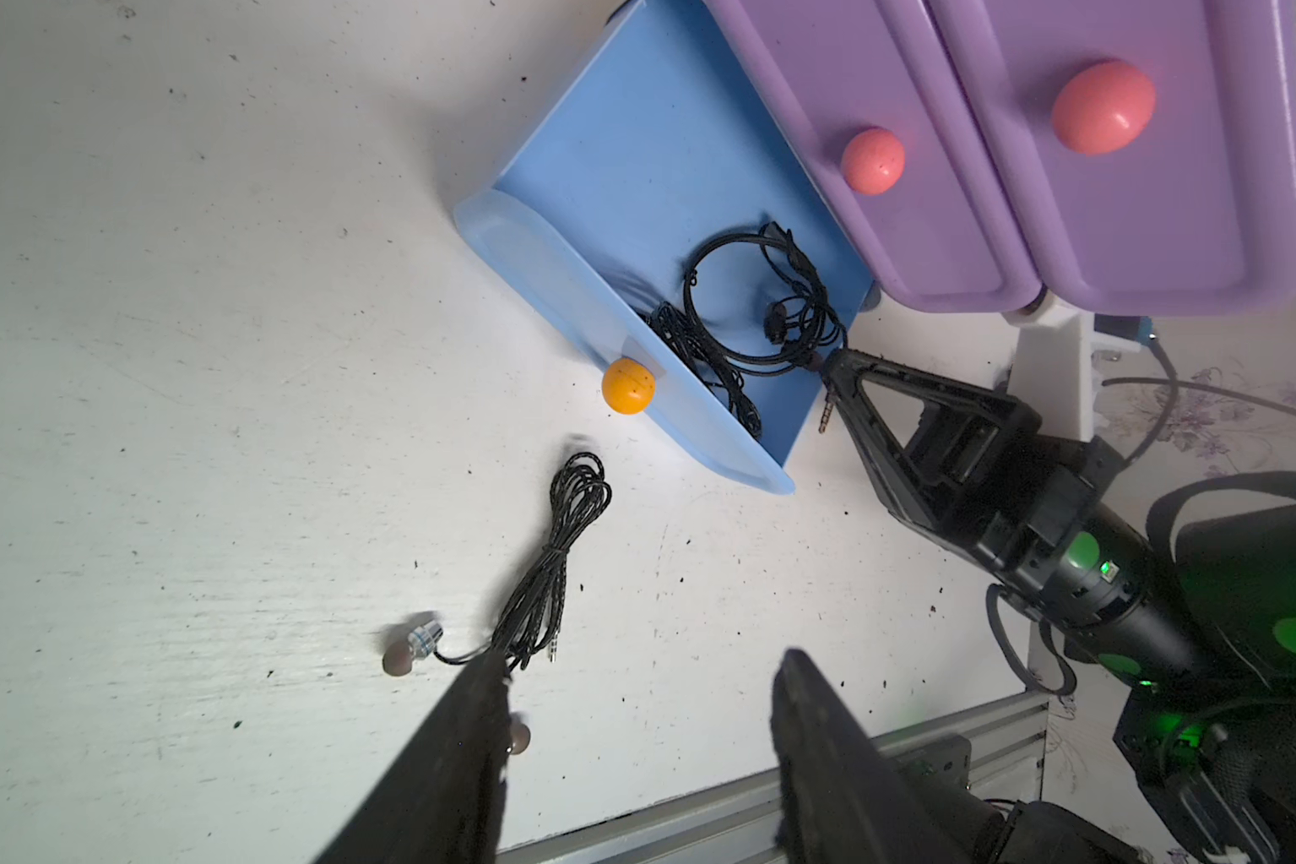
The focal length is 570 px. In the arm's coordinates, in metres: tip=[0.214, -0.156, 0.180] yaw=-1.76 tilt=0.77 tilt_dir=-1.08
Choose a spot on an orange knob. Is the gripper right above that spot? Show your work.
Orange knob: at (627, 384)
Spot straight below the gripper: (390, 481)
Error right in the picture ≈ 0.078 m
Error up in the picture ≈ 0.036 m
Picture right, in the arm's axes = (cos(yaw), sin(yaw)) = (cos(-1.76), sin(-1.76)) = (-0.188, -0.982)
Picture up, in the arm's axes = (-sin(yaw), cos(yaw)) = (0.982, -0.188)
Move = error right · picture right + error up · picture up = 0.078 · (-0.188, -0.982) + 0.036 · (0.982, -0.188) = (0.021, -0.083) m
Target = tip + move = (0.214, -0.156) + (0.021, -0.083) = (0.235, -0.239) m
Length of the move = √(0.021² + (-0.083)²) = 0.086 m
Lined up (within 0.02 m)? 0.086 ≥ 0.02, so no
